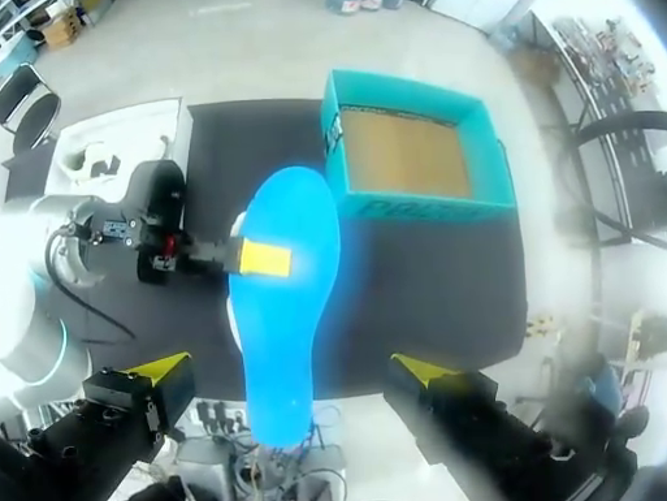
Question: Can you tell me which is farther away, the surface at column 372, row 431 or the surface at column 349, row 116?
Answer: the surface at column 372, row 431

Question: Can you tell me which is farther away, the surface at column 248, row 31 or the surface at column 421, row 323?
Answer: the surface at column 248, row 31

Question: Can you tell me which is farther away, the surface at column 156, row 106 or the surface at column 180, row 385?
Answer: the surface at column 156, row 106

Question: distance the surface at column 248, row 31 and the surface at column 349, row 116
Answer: about 164.0 centimeters

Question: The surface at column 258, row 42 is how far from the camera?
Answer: about 146.6 centimeters

